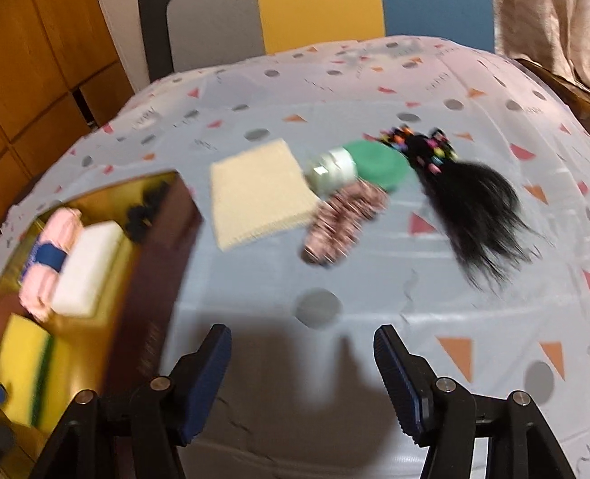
How far does the spot at (317, 468) lie from the point of view of this shot in cm?
10.9 centimeters
How far off is the spot at (488, 101) from whoever took this picture in cm?
30.4 centimeters
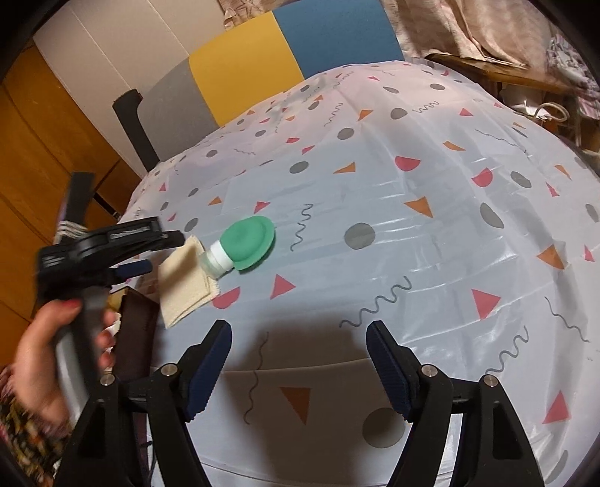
How far does the spot at (342, 120) lie from the point of view of this shot in cm?
34.9 centimeters
How far off is the spot at (305, 65) from whoever took this picture in cm?
57.5 centimeters
